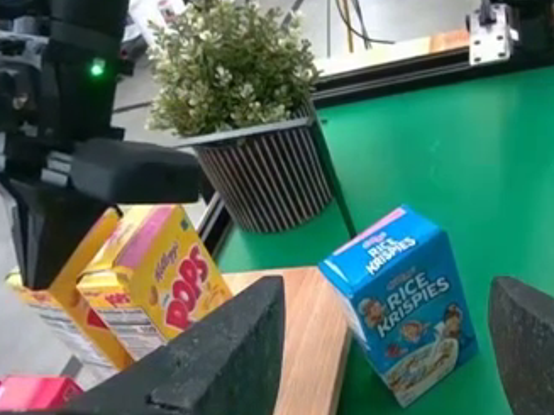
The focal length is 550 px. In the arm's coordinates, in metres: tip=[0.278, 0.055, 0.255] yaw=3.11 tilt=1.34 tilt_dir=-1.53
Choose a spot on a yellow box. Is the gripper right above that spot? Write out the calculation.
Yellow box: pixel (151, 283)
Going straight down, the gripper lands: below the image
Gap right in the image ≈ -0.161 m
Gap up in the image ≈ 0.168 m
Image right, in the arm's axes = (cos(yaw), sin(yaw)) = (cos(3.11), sin(3.11)) = (-1.000, 0.032)
Image up, in the arm's axes = (-sin(yaw), cos(yaw)) = (-0.032, -1.000)
Move = gap right × image right + gap up × image up = -0.161 × (-1.000, 0.032) + 0.168 × (-0.032, -1.000) = (0.156, -0.173) m
New position = tip + move = (0.278, 0.055) + (0.156, -0.173) = (0.434, -0.118) m
Distance to move = √(0.156² + (-0.173)²) = 0.233 m
Lined up (within 0.02 m)? 0.233 ≥ 0.02, so no
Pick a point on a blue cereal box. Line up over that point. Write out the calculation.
Blue cereal box: pixel (392, 273)
Going straight down, the gripper lands: below the image
Gap right in the image ≈ -0.020 m
Gap up in the image ≈ 0.164 m
Image right, in the arm's axes = (cos(yaw), sin(yaw)) = (cos(3.11), sin(3.11)) = (-1.000, 0.032)
Image up, in the arm's axes = (-sin(yaw), cos(yaw)) = (-0.032, -1.000)
Move = gap right × image right + gap up × image up = -0.020 × (-1.000, 0.032) + 0.164 × (-0.032, -1.000) = (0.015, -0.165) m
New position = tip + move = (0.278, 0.055) + (0.015, -0.165) = (0.293, -0.110) m
Distance to move = √(0.015² + (-0.165)²) = 0.166 m
Lined up before the move (within 0.02 m)? 0.166 ≥ 0.02, so no
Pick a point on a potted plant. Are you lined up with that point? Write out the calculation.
Potted plant: pixel (238, 71)
Going straight down, the gripper lands: below the image
Gap right in the image ≈ -0.123 m
Gap up in the image ≈ 0.393 m
Image right, in the arm's axes = (cos(yaw), sin(yaw)) = (cos(3.11), sin(3.11)) = (-1.000, 0.032)
Image up, in the arm's axes = (-sin(yaw), cos(yaw)) = (-0.032, -1.000)
Move = gap right × image right + gap up × image up = -0.123 × (-1.000, 0.032) + 0.393 × (-0.032, -1.000) = (0.110, -0.397) m
New position = tip + move = (0.278, 0.055) + (0.110, -0.397) = (0.388, -0.342) m
Distance to move = √(0.110² + (-0.397)²) = 0.412 m
Lined up (within 0.02 m)? 0.412 ≥ 0.02, so no
